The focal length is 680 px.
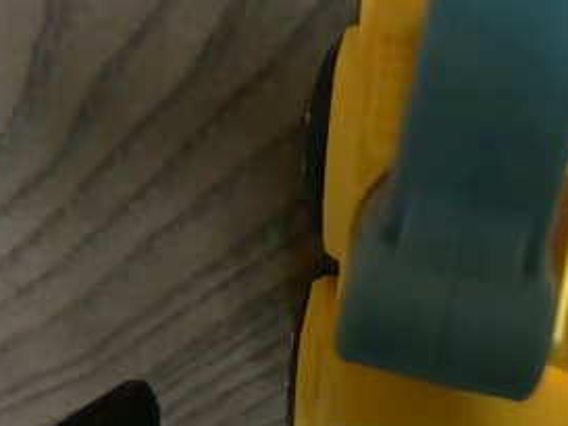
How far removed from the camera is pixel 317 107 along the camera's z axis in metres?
0.13

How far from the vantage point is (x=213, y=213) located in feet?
0.47

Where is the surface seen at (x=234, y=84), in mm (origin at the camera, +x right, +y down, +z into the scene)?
(-9, -25, 133)

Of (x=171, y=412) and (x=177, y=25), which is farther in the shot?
(x=171, y=412)

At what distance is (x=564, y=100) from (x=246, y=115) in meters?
0.08

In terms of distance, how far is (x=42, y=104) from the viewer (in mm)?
142

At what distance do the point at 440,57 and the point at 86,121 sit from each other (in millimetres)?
95

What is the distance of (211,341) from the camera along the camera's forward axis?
0.15 meters

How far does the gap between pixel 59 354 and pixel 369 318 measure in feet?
0.35

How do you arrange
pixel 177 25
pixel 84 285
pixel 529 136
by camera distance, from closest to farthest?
1. pixel 529 136
2. pixel 177 25
3. pixel 84 285

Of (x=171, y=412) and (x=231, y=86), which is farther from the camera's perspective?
(x=171, y=412)

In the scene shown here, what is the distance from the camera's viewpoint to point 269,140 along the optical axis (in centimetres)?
13.5

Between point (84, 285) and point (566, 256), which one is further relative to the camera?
point (84, 285)

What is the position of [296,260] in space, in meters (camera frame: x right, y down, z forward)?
(0.003, 0.010, 0.142)

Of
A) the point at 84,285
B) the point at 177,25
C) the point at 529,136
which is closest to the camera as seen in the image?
the point at 529,136

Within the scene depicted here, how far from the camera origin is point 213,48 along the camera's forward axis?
0.431ft

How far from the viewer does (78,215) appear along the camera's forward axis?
14.8 centimetres

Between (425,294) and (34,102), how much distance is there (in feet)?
0.33

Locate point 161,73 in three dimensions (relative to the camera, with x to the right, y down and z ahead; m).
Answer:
(-0.023, -0.027, 0.135)

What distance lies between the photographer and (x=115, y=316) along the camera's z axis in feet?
0.51

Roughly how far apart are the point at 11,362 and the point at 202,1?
0.09 metres

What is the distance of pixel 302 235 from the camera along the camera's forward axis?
0.14 metres
